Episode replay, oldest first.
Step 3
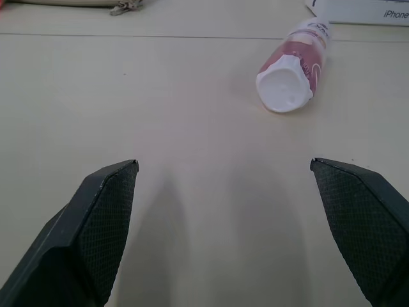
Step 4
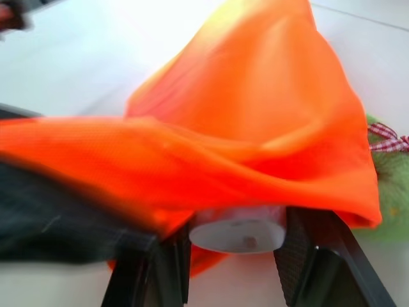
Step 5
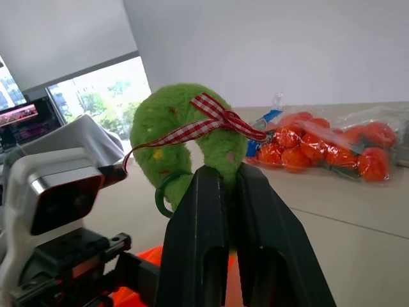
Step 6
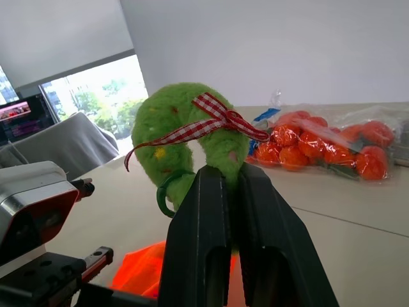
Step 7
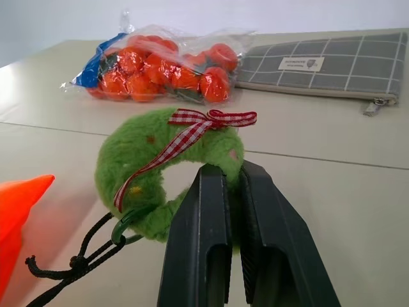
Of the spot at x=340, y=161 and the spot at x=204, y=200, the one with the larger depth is the spot at x=340, y=161.
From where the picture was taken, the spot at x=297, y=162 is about 21.7 centimetres away.
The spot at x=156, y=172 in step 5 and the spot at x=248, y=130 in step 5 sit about 4.5 centimetres from each other.
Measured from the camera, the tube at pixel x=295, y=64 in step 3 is 16.3 centimetres away.
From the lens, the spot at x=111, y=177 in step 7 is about 10.0 centimetres away.
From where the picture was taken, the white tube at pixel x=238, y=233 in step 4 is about 7.1 centimetres away.
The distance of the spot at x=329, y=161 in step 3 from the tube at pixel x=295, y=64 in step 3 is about 9.6 centimetres.
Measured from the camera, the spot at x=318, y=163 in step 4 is 7.0 centimetres away.
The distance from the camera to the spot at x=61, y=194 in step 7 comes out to 23.0 centimetres.
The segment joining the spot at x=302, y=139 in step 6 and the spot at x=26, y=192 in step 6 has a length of 35.4 centimetres.
